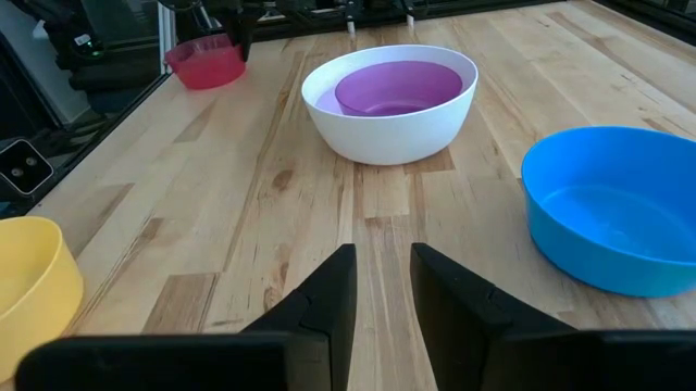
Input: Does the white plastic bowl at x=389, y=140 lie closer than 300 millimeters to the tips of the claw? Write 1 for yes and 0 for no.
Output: 1
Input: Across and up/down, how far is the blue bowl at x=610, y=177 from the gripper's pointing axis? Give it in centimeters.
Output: The gripper should go 17.9 centimeters right and 2.1 centimeters down.
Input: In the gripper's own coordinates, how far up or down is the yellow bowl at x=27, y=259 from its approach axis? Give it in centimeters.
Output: The gripper should go 8.0 centimeters down.
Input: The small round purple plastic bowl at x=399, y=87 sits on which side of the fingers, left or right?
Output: Right, no doubt.
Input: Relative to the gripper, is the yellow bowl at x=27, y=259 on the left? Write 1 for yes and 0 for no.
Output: 1
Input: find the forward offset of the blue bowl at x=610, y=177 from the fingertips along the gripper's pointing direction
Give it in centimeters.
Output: Roughly 14.8 centimeters ahead of the tips.
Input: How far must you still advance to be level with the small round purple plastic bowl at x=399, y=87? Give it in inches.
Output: About 12.4 inches, forward only.
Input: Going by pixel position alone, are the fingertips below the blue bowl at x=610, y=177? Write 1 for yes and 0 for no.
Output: 1.
